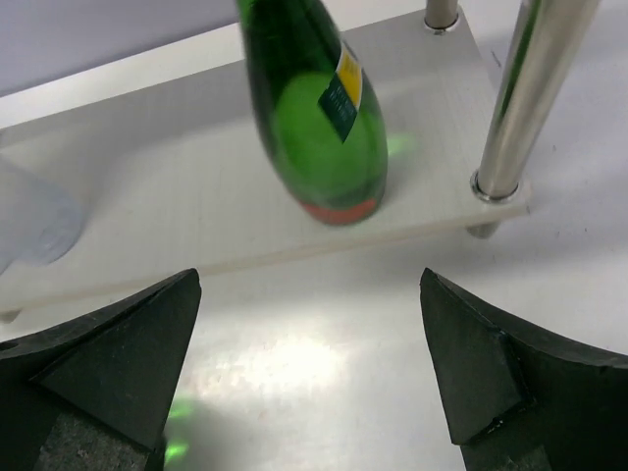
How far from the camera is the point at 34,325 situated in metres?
0.374

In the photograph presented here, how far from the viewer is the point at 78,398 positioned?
7.8 cm

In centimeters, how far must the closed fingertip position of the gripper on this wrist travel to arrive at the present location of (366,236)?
11.8

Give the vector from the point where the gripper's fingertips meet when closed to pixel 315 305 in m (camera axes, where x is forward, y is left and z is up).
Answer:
(0.166, 0.000, -0.040)

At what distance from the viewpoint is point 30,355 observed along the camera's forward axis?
0.224 feet

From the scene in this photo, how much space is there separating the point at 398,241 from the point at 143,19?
16.34 inches

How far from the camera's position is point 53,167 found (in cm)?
35.7

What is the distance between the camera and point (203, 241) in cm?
28.7

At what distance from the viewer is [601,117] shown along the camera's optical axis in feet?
1.052

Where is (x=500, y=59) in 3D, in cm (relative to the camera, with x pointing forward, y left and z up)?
(36.6, -17.1, 16.7)

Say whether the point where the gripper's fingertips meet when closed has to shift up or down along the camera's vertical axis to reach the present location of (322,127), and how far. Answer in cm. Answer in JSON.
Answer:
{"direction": "up", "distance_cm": 6.8}

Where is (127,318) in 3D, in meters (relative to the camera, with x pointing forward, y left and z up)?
(0.097, 0.049, -0.022)

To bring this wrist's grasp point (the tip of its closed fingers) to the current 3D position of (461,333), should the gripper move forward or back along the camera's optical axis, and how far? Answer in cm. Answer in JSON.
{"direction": "back", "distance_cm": 4.5}

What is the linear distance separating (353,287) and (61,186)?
27.7 cm

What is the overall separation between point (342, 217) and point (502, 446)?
7.01 inches

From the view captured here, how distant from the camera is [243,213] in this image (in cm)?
28.9

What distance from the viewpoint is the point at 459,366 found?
10.6 centimetres

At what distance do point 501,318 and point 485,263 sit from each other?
8.50 inches

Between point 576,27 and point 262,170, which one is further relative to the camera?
point 262,170

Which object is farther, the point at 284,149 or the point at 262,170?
the point at 262,170

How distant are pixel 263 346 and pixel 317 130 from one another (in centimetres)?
19.7

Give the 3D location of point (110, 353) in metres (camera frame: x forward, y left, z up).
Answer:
(0.089, 0.049, -0.028)

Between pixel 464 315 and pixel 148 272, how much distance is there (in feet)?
0.825

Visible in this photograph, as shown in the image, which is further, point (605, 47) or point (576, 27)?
point (605, 47)

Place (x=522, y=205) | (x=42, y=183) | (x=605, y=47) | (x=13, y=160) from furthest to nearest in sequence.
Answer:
(x=13, y=160), (x=605, y=47), (x=42, y=183), (x=522, y=205)

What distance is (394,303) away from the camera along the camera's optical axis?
301 mm

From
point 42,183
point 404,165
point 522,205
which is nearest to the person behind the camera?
point 522,205
